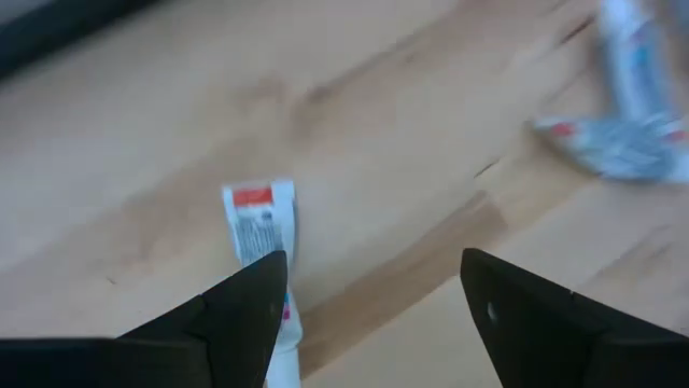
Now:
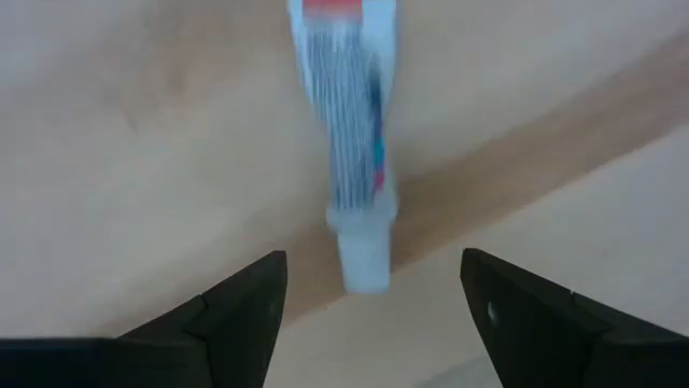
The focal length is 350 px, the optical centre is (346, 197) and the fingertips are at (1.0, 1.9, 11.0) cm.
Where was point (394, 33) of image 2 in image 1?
[293, 210]
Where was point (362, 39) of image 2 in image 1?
[272, 216]
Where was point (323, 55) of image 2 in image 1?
[246, 231]
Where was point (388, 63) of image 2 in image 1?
[289, 230]
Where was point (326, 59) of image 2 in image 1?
[249, 233]
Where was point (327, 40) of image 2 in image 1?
[249, 221]
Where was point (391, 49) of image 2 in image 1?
[291, 220]
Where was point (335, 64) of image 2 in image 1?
[254, 235]
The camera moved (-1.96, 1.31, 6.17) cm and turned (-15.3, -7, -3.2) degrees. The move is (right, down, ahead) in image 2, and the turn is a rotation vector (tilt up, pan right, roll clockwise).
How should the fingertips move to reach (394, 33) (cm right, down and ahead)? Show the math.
Match in image 1: (293, 210)
Lens distortion: small
Corrected for the turn = (293, 210) rotated by (15.3, 7, 3.2) degrees = (338, 114)
Parallax in y = 114 - 33 = 81 px
Pixels from centre = 114 - 197 = -83 px
Depth = (focal length * move down - pixels from centre * move ahead) / parallax = (350 * 1.31 - (-83) * 6.17) / 81 = (458.5 - (-512.11)) / 81 = 970.61 / 81 = 12.0 cm
Right of the camera = (x - centre x) * depth / focal length = (394 - 346) * 12.0 / 350 = 1.6 cm
Down from the camera = (y - centre y) * depth / focal length = (33 - 197) * 12.0 / 350 = -5.6 cm
From the fingertips = (right, down, depth) - fingertips = (1.6, -5.6, 12.0) - (1.0, 1.9, 11.0) = (0.6, -7.5, 1.0) cm
Between the fingers? no
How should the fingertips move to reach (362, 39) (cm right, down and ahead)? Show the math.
Match in image 1: (272, 216)
Lens distortion: small
Corrected for the turn = (272, 216) rotated by (15.3, 7, 3.2) degrees = (317, 119)
Parallax in y = 119 - 39 = 80 px
Pixels from centre = 119 - 197 = -78 px
Depth = (focal length * move down - pixels from centre * move ahead) / parallax = (350 * 1.31 - (-78) * 6.17) / 80 = (458.5 - (-481.26)) / 80 = 939.76 / 80 = 11.7 cm
Right of the camera = (x - centre x) * depth / focal length = (362 - 346) * 11.7 / 350 = 0.5 cm
Down from the camera = (y - centre y) * depth / focal length = (39 - 197) * 11.7 / 350 = -5.3 cm
From the fingertips = (right, down, depth) - fingertips = (0.5, -5.3, 11.7) - (1.0, 1.9, 11.0) = (-0.5, -7.2, 0.7) cm
Between the fingers? no
